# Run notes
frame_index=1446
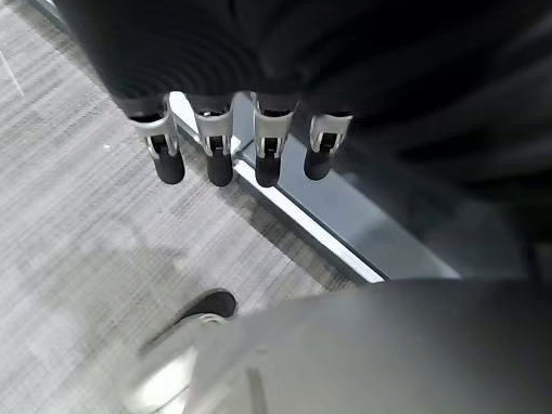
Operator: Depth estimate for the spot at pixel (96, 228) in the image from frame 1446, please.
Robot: Around 60.4 cm
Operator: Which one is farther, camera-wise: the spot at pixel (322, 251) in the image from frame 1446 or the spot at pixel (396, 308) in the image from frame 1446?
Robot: The spot at pixel (322, 251) in the image from frame 1446
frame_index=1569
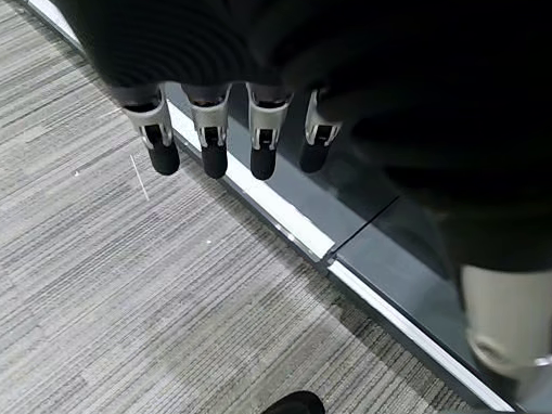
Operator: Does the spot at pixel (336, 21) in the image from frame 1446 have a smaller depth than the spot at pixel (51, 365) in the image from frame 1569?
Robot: Yes
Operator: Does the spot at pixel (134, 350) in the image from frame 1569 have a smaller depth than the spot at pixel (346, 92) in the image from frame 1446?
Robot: No
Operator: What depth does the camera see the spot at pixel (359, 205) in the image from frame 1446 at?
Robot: Around 54.7 cm
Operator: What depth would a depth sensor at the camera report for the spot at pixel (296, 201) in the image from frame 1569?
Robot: Around 58.0 cm
